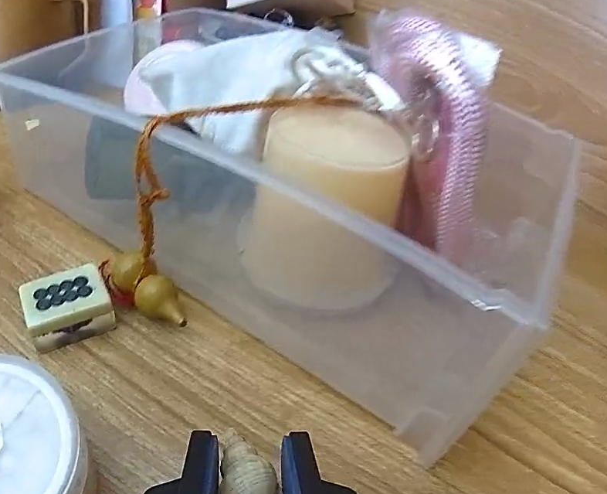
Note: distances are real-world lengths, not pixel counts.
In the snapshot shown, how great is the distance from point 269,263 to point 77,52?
0.182m

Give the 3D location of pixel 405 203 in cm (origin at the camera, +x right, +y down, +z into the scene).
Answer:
(3.8, -1.7, 17.8)

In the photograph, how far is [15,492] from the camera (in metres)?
0.093

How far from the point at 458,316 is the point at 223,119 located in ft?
0.451

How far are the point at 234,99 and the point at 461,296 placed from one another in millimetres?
137

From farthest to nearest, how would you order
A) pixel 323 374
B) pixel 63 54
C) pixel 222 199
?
pixel 63 54 → pixel 323 374 → pixel 222 199

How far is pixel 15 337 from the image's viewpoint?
0.531 ft

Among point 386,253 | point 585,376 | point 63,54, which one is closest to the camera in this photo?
point 386,253

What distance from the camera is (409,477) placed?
5.80 inches

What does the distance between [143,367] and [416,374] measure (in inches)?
3.80

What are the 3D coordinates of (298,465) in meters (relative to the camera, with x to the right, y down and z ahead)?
(0.000, 0.046, 0.094)

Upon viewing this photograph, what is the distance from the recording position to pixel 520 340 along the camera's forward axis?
4.16 inches

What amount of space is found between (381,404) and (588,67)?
29.3 centimetres

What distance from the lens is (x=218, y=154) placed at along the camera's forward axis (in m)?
0.137

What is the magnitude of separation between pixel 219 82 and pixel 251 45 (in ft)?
0.081

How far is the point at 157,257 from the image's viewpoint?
0.189m

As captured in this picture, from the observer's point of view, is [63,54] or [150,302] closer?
[150,302]

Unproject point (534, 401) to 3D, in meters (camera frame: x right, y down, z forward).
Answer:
(0.101, 0.061, 0.181)

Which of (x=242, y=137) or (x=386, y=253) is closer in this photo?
(x=386, y=253)

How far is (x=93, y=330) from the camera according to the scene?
0.167 meters

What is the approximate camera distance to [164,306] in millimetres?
171

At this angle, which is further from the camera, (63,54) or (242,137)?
(63,54)

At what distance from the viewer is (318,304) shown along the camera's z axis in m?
0.147
